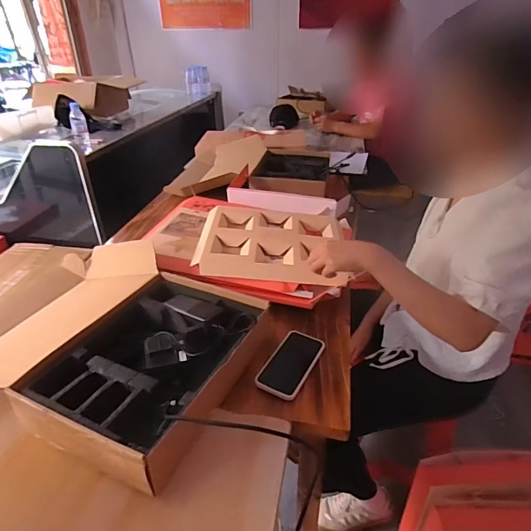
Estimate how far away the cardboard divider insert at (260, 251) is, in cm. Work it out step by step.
Edges: (191, 261), (349, 275)
Physical size parallel to the image plane ~ 40.7 cm
Apparent size = sqrt((349 - 191)**2 + (275 - 261)**2) = 159 px
Focal length ~ 390 px
Depth = focal length * physical size / apparent size = 390 * 40.7 / 159 = 99.8 cm
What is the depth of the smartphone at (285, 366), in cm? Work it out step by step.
Edges: (307, 335), (272, 395)
Physical size parallel to the image plane ~ 13.0 cm
Apparent size = sqrt((307 - 272)**2 + (395 - 335)**2) = 69 px
Depth = focal length * physical size / apparent size = 390 * 13.0 / 69 = 73.5 cm
